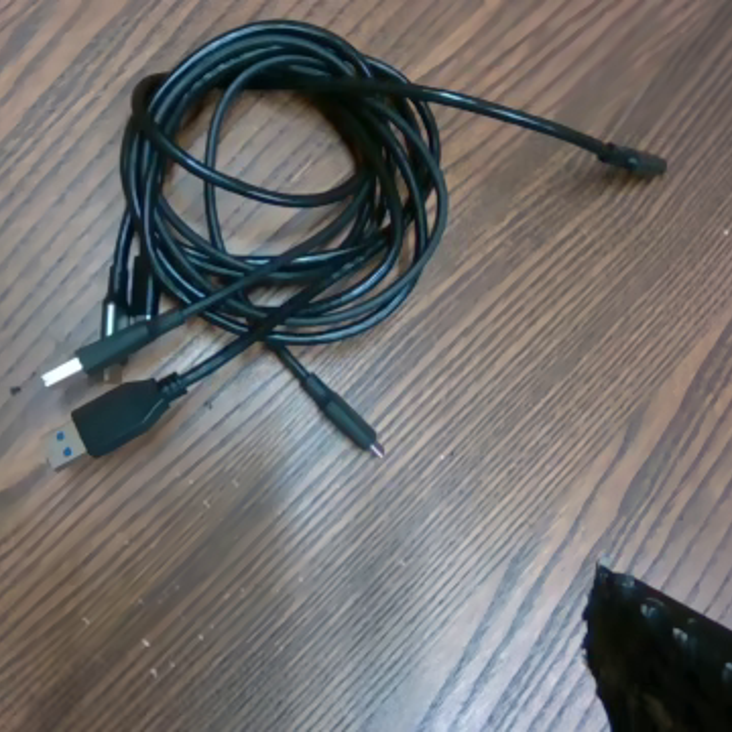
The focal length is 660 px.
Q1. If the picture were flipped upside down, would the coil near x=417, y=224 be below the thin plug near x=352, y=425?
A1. yes

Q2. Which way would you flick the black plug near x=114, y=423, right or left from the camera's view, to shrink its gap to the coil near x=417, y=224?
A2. right

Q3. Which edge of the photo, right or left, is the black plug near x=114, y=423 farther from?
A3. right

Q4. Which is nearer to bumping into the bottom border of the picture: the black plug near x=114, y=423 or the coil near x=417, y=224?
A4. the black plug

